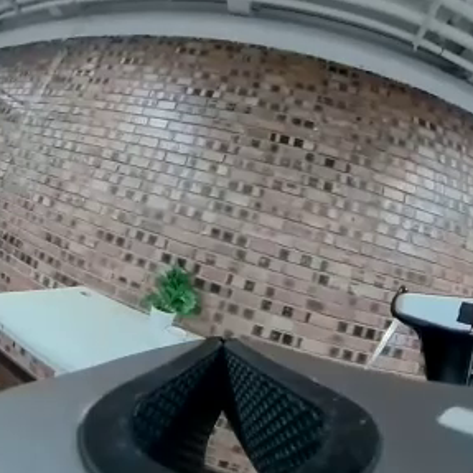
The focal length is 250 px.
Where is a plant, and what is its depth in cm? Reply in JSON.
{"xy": [175, 295], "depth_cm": 96.8}
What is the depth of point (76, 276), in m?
1.193
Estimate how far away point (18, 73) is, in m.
1.577
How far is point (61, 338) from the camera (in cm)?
63.1
